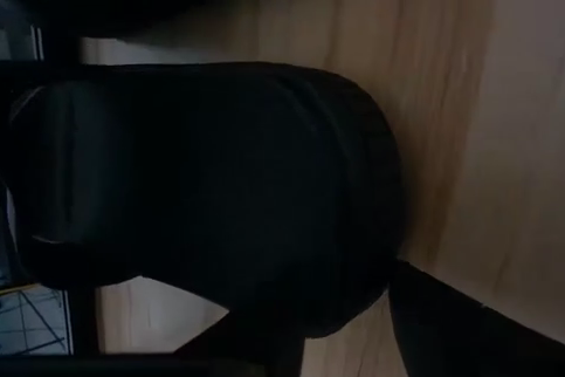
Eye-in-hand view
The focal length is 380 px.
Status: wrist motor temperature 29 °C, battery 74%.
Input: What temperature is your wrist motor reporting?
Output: 29 °C
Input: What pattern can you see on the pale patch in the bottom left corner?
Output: It is crossed by thin dark lines, like a grid.
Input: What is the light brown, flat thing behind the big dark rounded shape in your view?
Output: A wooden surface
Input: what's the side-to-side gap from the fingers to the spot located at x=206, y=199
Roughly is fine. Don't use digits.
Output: Five centimetres to the left
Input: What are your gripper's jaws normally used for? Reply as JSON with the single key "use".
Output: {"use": "grasping and holding objects"}
